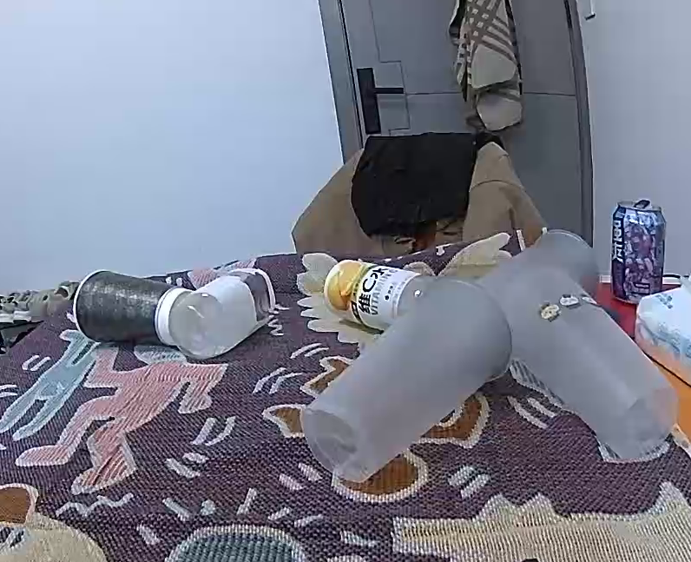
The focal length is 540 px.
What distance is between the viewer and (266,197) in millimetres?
1928

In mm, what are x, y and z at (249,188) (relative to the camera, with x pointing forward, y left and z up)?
(1916, 339, 347)

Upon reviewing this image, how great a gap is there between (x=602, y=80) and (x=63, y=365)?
1777 millimetres

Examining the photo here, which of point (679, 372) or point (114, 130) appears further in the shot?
point (114, 130)

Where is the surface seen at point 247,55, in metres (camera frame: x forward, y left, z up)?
(1.774, 0.319, 0.825)

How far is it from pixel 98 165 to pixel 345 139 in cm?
93.4

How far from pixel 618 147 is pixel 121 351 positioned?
5.289ft

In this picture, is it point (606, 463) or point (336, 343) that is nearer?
point (606, 463)

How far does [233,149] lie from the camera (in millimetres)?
1876

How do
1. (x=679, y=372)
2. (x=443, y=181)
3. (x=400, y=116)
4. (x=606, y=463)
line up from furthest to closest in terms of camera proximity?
(x=400, y=116) > (x=443, y=181) > (x=679, y=372) > (x=606, y=463)

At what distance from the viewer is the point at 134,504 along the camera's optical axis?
298mm

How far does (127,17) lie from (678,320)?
1.99m

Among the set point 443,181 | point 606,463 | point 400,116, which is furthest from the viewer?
point 400,116

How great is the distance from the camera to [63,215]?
194.5 centimetres

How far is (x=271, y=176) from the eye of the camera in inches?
74.88

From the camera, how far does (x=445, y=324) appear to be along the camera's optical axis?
35.7 cm

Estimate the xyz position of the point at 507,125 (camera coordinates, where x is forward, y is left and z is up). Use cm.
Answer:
(167.5, -53.5, 53.6)

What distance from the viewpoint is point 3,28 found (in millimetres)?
1700

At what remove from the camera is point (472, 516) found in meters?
0.26

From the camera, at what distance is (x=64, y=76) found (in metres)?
1.78

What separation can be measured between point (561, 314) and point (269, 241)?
5.516ft

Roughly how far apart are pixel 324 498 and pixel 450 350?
0.12 m

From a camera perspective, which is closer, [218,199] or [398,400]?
[398,400]
